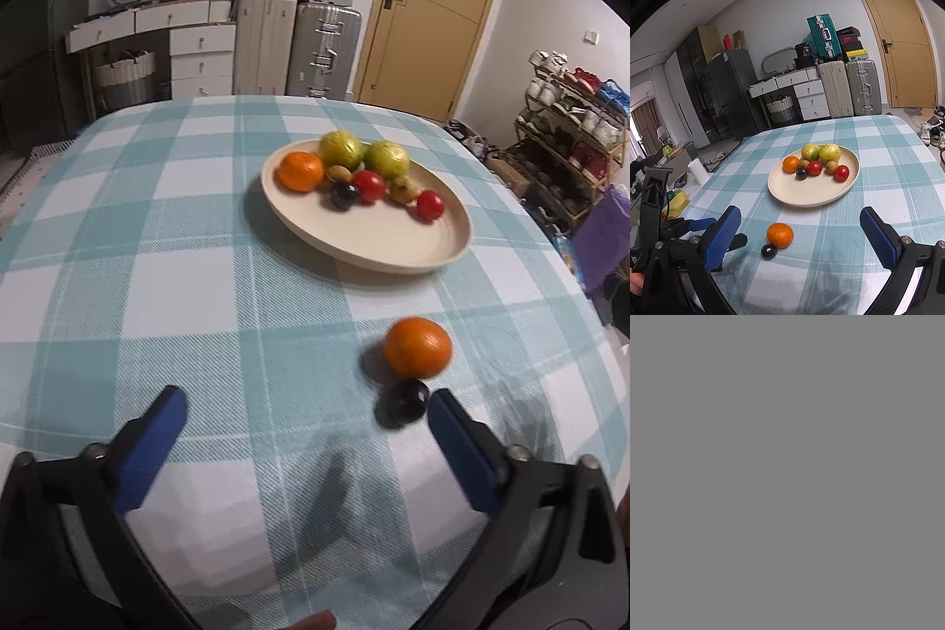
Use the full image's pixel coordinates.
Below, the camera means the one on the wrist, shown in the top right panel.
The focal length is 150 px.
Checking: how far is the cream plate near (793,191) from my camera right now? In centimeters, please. Looks like 29.9 centimeters.
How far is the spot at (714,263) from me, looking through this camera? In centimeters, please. Maybe 6.1 centimeters.
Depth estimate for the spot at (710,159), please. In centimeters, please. The camera is 213.5 centimeters from the spot at (710,159).
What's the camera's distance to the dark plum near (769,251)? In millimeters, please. Looks like 180 millimeters.
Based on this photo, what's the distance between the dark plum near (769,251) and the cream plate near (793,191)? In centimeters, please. roughly 14.1 centimeters
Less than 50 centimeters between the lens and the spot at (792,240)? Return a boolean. true
